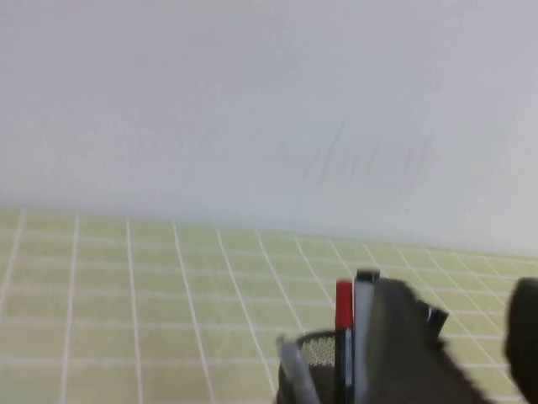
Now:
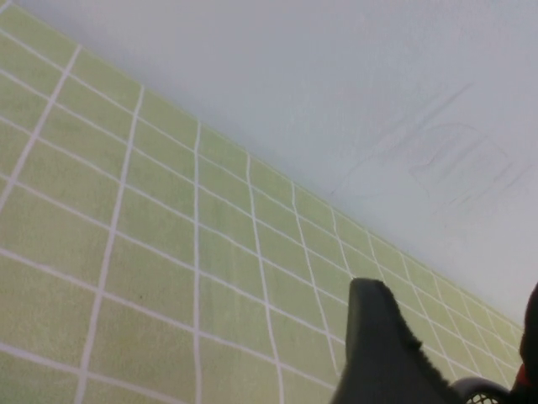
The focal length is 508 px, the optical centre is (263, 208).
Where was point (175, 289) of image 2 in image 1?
[184, 344]
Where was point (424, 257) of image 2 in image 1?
[387, 237]
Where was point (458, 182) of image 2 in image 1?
[378, 176]
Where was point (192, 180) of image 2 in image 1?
[180, 268]
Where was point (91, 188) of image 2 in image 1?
[114, 307]
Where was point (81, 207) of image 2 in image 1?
[112, 320]
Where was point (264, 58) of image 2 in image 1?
[196, 164]
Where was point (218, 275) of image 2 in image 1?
[212, 324]
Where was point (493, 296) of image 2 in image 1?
[461, 241]
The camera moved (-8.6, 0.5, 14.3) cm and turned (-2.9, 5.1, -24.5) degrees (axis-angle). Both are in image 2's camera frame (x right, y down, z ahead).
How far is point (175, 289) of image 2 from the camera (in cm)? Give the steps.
Same point in image 1: (184, 344)
Lens distortion: small
With the camera's turn undone = (184, 344) rotated by (2.9, -5.1, 24.5) degrees = (94, 265)
Parallax in x = 94 - 175 = -81 px
Pixels from centre = 94 - 263 = -169 px
Depth = (focal length * move right - pixels from centre * move ahead) / parallax = (508 * (-8.6) - (-169) * 14.3) / (-81) = (-4368.8 - (-2416.7)) / (-81) = -1952.1 / (-81) = 24.1 cm
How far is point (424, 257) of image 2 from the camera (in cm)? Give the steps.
Same point in image 1: (387, 237)
Lens distortion: small
With the camera's turn undone = (387, 237) rotated by (2.9, -5.1, 24.5) degrees = (324, 250)
Parallax in x = 324 - 424 = -100 px
Pixels from centre = 324 - 263 = 61 px
Depth = (focal length * move right - pixels from centre * move ahead) / parallax = (508 * (-8.6) - 61 * 14.3) / (-100) = (-4368.8 - 872.3) / (-100) = -5241.1 / (-100) = 52.4 cm
